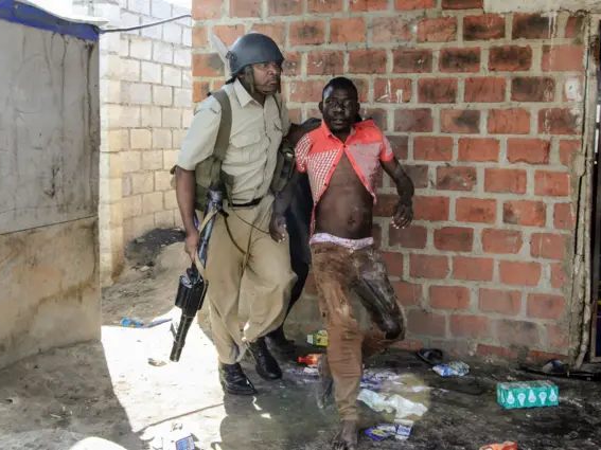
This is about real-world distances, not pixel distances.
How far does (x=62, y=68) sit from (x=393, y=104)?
6.74 feet

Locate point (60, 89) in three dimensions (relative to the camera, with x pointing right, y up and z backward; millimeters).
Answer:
(-1462, 828, -4300)

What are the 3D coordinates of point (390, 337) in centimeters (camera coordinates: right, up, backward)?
(45, -56, -352)

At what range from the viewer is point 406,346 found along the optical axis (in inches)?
181

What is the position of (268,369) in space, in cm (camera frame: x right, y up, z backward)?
(-18, -83, -409)

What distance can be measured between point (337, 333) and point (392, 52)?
195 cm

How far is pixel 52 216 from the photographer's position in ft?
14.2

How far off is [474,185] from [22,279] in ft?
9.01

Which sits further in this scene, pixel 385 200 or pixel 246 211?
pixel 385 200

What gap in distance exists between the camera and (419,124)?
440 centimetres

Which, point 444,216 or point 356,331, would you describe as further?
point 444,216

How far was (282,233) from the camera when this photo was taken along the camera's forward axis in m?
3.80

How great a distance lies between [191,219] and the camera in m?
3.64

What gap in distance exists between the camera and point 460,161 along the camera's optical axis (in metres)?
4.36

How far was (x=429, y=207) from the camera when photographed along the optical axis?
444 centimetres

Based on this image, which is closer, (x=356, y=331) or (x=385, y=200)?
(x=356, y=331)

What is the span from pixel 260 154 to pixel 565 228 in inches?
73.8

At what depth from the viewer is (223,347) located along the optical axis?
3.93 meters

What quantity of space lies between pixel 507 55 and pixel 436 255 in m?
1.28

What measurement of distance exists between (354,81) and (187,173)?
1.41 metres

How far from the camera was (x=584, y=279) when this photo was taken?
424cm
